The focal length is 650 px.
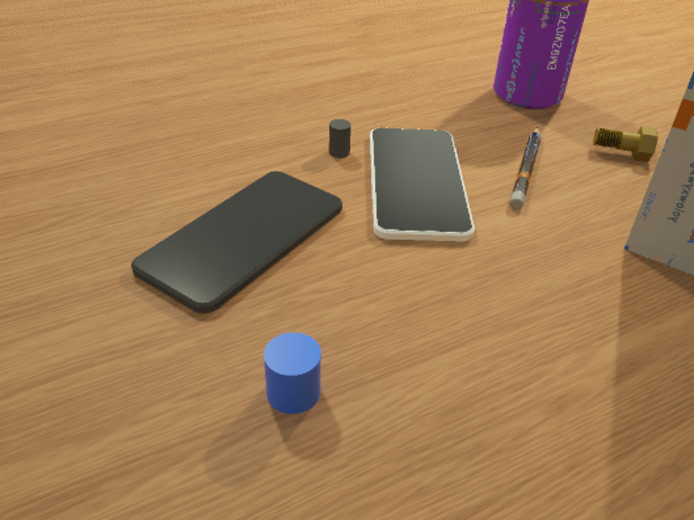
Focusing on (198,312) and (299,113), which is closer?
(198,312)

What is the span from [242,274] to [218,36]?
1.314ft

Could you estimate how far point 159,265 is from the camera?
0.407 m

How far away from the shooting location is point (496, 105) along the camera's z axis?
608mm

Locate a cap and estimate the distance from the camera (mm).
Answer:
[340, 138], 514 mm

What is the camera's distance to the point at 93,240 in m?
0.436

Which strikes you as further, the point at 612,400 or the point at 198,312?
the point at 198,312

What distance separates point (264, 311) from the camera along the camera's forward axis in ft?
1.283

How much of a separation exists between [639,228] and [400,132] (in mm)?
206

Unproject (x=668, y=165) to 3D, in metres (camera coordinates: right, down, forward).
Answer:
(0.200, -0.059, 0.400)

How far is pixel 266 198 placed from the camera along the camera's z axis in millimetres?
465

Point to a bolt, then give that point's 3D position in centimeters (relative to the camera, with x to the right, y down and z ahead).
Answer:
(629, 142), at (23.3, -9.8, 53.3)

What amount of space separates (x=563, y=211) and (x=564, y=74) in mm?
172

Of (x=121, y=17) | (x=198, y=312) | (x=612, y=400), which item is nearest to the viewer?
(x=612, y=400)

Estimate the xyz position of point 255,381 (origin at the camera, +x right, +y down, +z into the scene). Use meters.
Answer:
(-0.049, 0.065, 0.351)

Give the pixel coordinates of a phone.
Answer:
(235, 241)

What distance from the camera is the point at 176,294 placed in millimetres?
389

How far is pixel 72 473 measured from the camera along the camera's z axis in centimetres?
30.7

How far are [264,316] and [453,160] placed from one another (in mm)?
215

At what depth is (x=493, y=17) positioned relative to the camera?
78.7 centimetres
